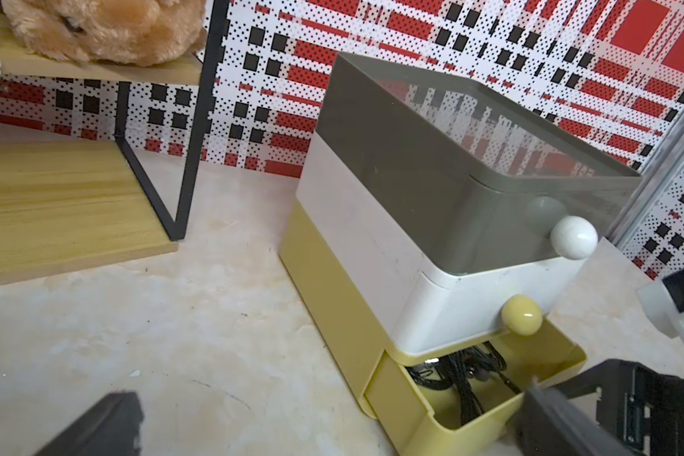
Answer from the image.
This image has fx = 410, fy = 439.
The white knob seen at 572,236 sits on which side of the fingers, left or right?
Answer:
right
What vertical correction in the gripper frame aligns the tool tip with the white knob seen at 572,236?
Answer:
down by 6.8 cm
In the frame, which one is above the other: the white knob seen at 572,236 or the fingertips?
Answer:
the white knob seen at 572,236
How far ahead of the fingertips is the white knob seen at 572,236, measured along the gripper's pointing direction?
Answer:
approx. 16.8 cm
